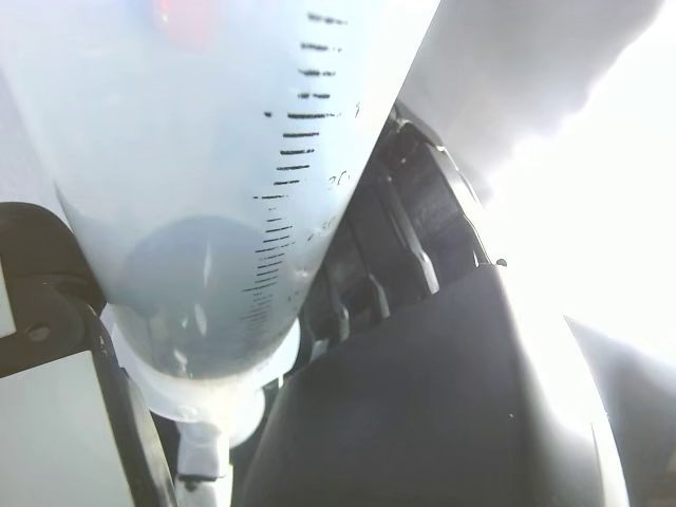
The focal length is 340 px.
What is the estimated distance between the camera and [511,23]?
301 mm

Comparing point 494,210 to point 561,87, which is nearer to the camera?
point 561,87

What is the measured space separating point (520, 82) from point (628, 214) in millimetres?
211

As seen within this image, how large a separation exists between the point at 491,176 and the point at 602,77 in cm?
13.4

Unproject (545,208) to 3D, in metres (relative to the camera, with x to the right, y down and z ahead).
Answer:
(0.229, -0.067, 0.417)

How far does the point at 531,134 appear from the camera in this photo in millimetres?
361

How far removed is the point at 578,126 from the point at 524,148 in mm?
52

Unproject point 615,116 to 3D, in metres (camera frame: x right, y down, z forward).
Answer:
(0.252, -0.144, 0.331)

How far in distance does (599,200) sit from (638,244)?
0.089 metres

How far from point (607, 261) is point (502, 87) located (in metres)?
0.279

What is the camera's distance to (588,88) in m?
0.320

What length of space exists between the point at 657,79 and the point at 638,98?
0.78 inches

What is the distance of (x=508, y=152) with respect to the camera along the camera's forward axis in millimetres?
379

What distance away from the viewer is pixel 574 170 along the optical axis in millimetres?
379

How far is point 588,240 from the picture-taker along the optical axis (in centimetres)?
43.6

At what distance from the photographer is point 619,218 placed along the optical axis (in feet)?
1.330

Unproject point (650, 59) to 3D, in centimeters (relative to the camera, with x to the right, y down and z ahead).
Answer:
(25.5, -17.7, 29.0)

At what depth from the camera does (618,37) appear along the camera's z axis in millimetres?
287

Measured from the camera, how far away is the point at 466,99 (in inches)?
13.79

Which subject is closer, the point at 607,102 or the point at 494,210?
the point at 607,102
